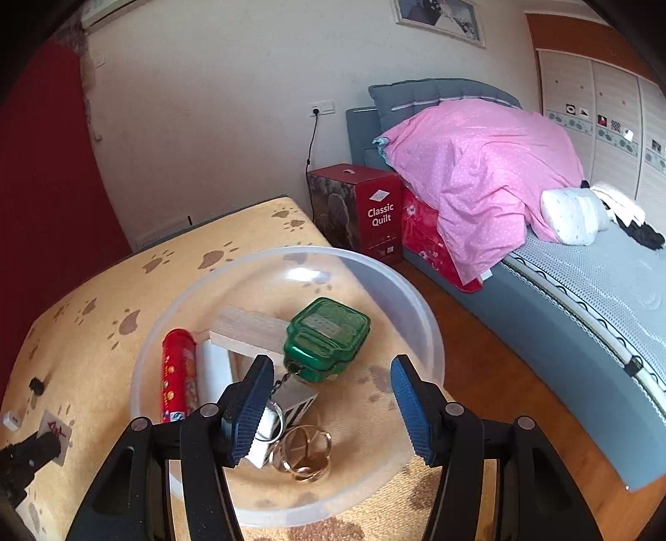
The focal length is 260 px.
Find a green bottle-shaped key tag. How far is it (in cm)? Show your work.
Pixel: (327, 335)
Edges: (289, 323), (353, 357)
Size in pixels = √((353 − 289)² + (357 − 323)²) = 72 px
True size ≈ 4.4 cm
Distance from the camera = focal length × true size ÷ size in pixels = 260 × 4.4 ÷ 72 = 15.9 cm
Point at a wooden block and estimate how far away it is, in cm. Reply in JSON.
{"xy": [250, 335], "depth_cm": 16.6}
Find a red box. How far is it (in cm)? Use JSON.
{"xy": [357, 202], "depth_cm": 112.6}
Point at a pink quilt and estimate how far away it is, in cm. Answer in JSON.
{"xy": [477, 160], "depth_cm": 76.1}
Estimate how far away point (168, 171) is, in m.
1.137
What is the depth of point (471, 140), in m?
0.769
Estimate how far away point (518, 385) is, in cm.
76.1
